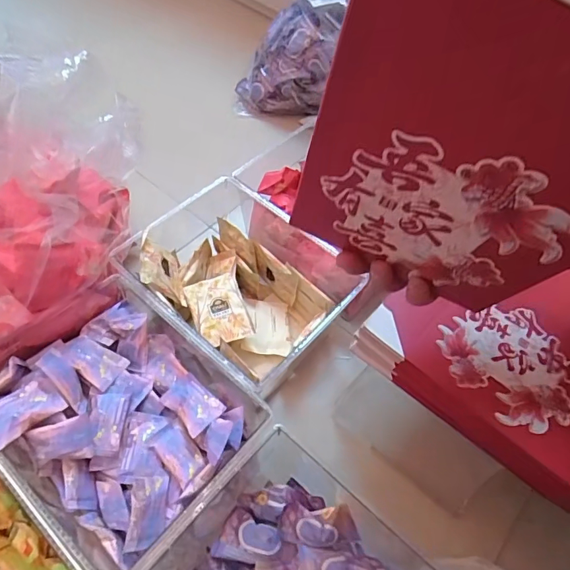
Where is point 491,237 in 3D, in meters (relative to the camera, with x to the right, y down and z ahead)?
(0.108, -0.025, 0.235)

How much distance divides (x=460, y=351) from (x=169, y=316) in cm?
30.5

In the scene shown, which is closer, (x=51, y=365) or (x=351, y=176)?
(x=351, y=176)

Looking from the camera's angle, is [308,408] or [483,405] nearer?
[483,405]

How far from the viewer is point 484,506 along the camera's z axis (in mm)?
543

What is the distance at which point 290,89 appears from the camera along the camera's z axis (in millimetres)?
867

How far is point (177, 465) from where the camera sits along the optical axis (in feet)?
1.494

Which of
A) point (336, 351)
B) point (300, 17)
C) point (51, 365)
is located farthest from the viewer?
point (300, 17)

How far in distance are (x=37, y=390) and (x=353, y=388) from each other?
14.73 inches

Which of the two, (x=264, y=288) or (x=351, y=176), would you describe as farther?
(x=264, y=288)

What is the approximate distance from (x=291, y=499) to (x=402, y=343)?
187 mm

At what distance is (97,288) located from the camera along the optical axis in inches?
20.32

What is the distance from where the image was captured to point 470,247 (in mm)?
251

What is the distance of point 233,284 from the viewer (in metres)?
0.608

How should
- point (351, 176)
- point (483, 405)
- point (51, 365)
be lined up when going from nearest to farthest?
1. point (351, 176)
2. point (483, 405)
3. point (51, 365)

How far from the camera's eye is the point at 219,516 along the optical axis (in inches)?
18.69

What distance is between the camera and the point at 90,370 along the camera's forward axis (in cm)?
48.1

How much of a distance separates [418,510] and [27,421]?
0.445m

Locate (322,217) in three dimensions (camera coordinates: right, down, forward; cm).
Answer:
(2.4, -4.4, 29.5)

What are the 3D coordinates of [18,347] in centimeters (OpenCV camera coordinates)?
(-28.0, 6.6, 47.4)

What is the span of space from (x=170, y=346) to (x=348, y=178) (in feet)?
1.126

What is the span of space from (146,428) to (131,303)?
0.483 feet

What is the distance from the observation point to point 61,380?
1.472 feet
